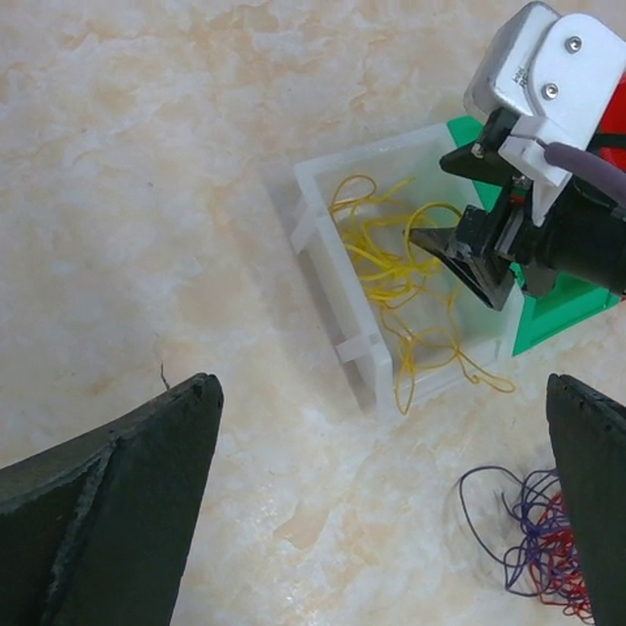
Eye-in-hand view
**how far to the white plastic bin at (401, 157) from the fingertips
[centimeters] Tell me briefly.**
Estimated at 28.5 centimetres.

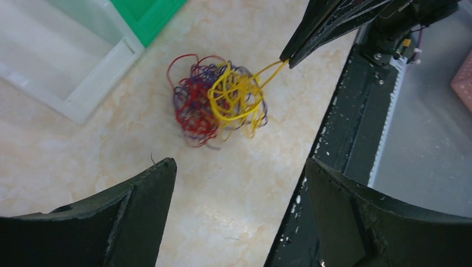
**how far to the white plastic bin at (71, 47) from the fingertips
[centimeters] Tell me briefly.**
Estimated at 28.8 centimetres.

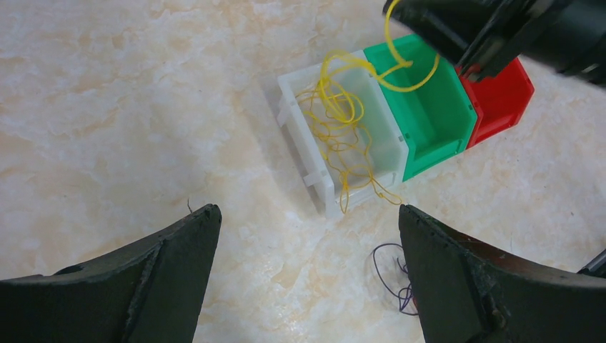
**how far to the white plastic bin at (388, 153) from the fingertips
[centimeters] Tell me briefly.**
Estimated at 28.7 centimetres.

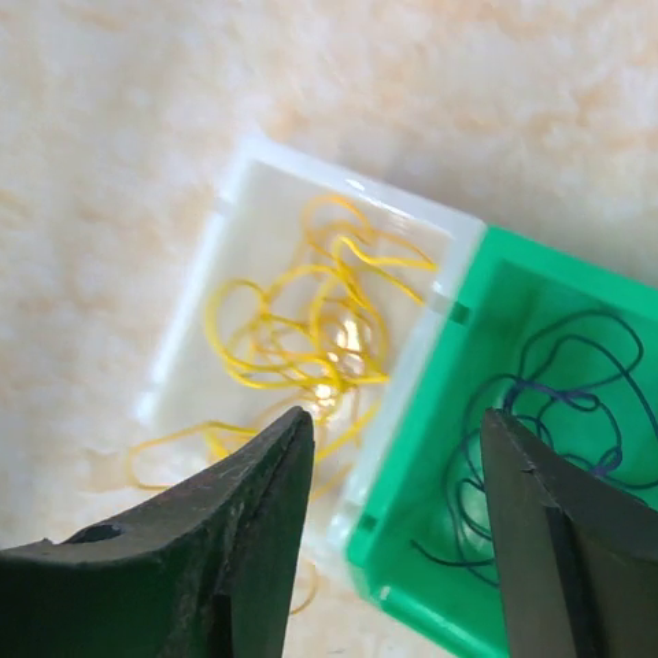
**how far to the white plastic bin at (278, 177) from the fingertips
[centimeters] Tell me briefly.**
Estimated at 15.4 centimetres.

